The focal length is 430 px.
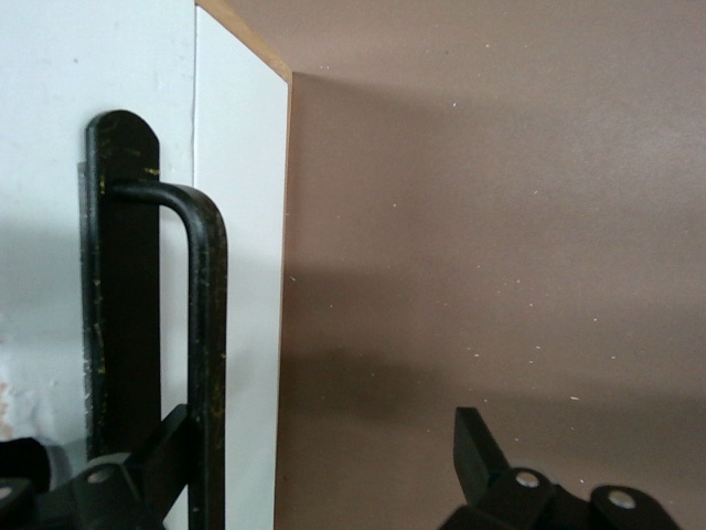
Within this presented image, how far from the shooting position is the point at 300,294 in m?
0.289

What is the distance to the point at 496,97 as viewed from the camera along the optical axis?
0.249 m

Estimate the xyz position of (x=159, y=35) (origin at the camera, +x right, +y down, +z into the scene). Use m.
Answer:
(-0.070, -0.082, 0.149)

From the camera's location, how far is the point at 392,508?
0.289 m

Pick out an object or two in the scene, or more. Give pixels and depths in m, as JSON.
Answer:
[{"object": "drawer", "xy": [237, 221], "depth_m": 0.219}, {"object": "handle bar", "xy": [206, 320], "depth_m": 0.124}]

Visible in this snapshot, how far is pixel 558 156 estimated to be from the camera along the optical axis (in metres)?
0.245

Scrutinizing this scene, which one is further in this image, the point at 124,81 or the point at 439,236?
the point at 439,236

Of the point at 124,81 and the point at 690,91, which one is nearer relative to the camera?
the point at 124,81

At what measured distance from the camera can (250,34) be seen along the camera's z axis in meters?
0.218

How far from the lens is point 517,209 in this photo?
0.828 ft

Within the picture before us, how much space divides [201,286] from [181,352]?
59 mm

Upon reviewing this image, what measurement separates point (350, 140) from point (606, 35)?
6.06 inches

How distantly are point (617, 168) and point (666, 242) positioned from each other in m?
0.049

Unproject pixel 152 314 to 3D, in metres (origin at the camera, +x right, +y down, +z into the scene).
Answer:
(-0.071, 0.015, 0.148)

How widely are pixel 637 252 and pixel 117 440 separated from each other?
0.266 m

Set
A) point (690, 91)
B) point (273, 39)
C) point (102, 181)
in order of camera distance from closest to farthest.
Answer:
1. point (102, 181)
2. point (690, 91)
3. point (273, 39)

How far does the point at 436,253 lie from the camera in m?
0.266

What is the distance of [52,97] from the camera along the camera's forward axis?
0.115 metres
